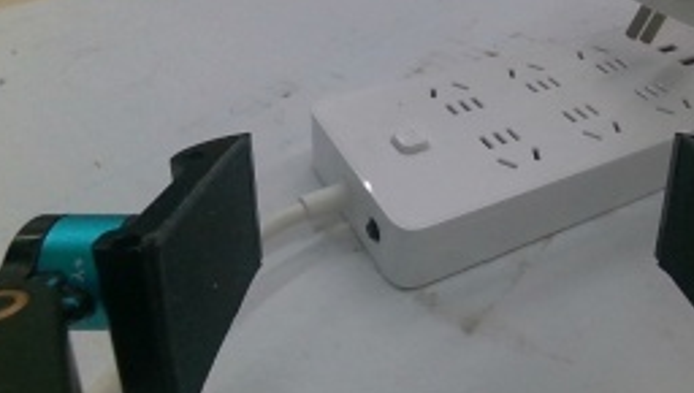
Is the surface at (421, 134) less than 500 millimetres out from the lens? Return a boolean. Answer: True
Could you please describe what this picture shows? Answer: A white power strip with several sockets and a switch lies on a pale, slightly stained surface, with dark gripper jaws at the left and right edges and part of a plug at the top right.
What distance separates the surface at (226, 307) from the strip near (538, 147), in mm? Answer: ~160 millimetres
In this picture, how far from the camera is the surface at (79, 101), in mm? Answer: ~305 millimetres
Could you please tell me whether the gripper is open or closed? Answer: It is open.
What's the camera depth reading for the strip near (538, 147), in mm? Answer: ~220 millimetres
